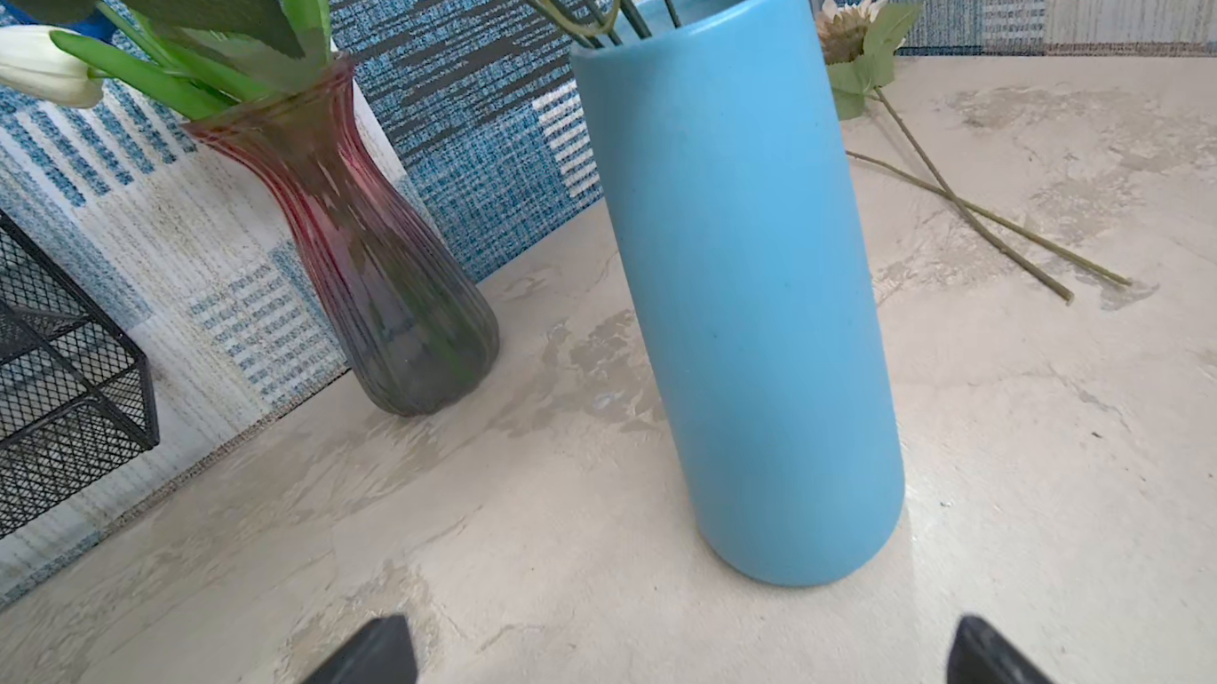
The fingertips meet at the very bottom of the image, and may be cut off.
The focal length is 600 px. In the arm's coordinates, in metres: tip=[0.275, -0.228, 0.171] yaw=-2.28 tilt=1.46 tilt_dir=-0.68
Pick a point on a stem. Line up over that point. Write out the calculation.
Stem: at (952, 198)
Spot straight below the gripper: below the image
Error right in the image ≈ 0.179 m
Error up in the image ≈ 0.360 m
Image right, in the arm's axes = (cos(yaw), sin(yaw)) = (cos(-2.28), sin(-2.28)) = (-0.651, -0.759)
Image up, in the arm's axes = (-sin(yaw), cos(yaw)) = (0.759, -0.651)
Move = error right · image right + error up · image up = 0.179 · (-0.651, -0.759) + 0.360 · (0.759, -0.651) = (0.157, -0.370) m
Goal = tip + move = (0.275, -0.228) + (0.157, -0.370) = (0.432, -0.598) m
Distance to move = √(0.157² + (-0.370)²) = 0.402 m
Already lined up (within 0.02 m)? 0.402 ≥ 0.02, so no
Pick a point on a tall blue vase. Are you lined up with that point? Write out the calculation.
Tall blue vase: at (710, 116)
Spot straight below the gripper: below the image
Error right in the image ≈ 0.024 m
Error up in the image ≈ 0.107 m
Image right, in the arm's axes = (cos(yaw), sin(yaw)) = (cos(-2.28), sin(-2.28)) = (-0.651, -0.759)
Image up, in the arm's axes = (-sin(yaw), cos(yaw)) = (0.759, -0.651)
Move = error right · image right + error up · image up = 0.024 · (-0.651, -0.759) + 0.107 · (0.759, -0.651) = (0.066, -0.088) m
Goal = tip + move = (0.275, -0.228) + (0.066, -0.088) = (0.341, -0.316) m
Distance to move = √(0.066² + (-0.088)²) = 0.110 m
Lined up (within 0.02 m)? 0.110 ≥ 0.02, so no
